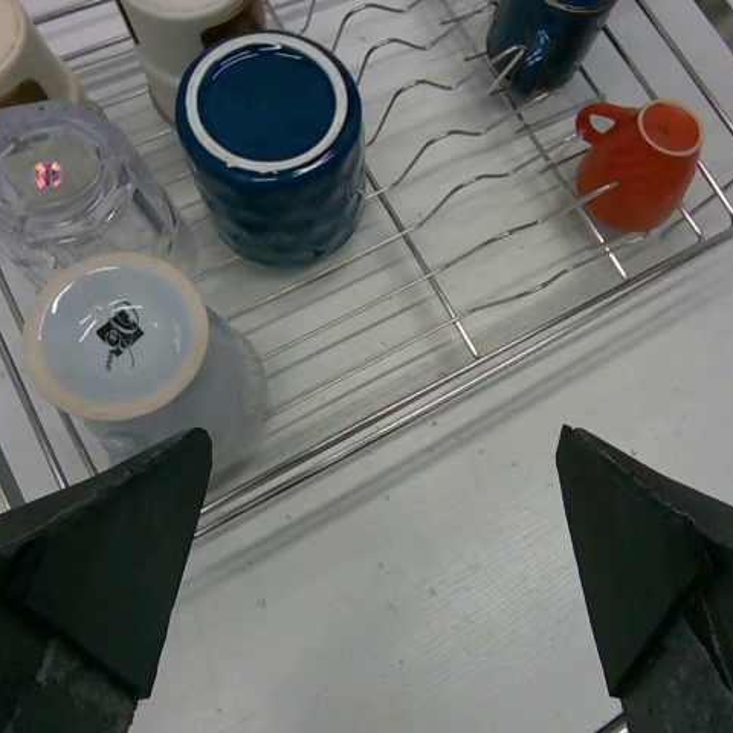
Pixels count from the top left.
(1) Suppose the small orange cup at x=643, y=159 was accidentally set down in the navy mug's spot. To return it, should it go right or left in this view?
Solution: Right.
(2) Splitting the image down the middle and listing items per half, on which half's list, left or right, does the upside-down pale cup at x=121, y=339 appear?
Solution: Left.
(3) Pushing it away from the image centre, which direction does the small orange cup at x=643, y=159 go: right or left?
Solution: Right.
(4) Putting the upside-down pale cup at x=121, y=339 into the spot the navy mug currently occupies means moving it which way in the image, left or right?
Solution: Right.
